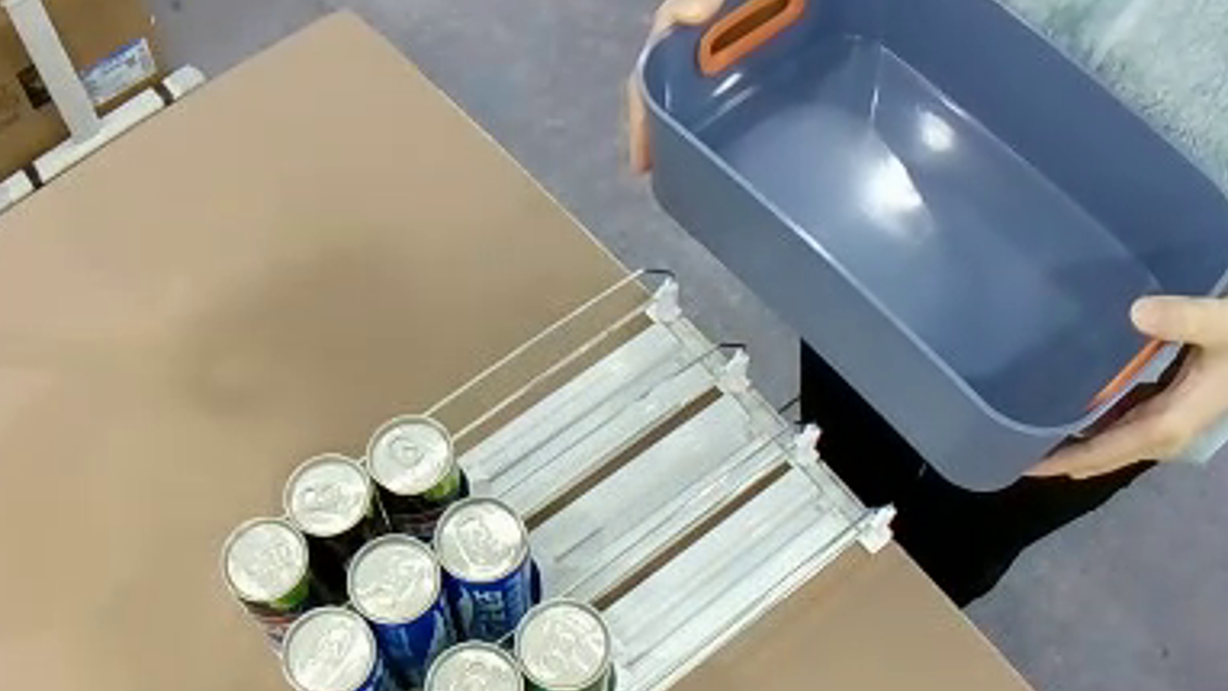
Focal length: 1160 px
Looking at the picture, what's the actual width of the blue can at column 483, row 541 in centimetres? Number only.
4.6

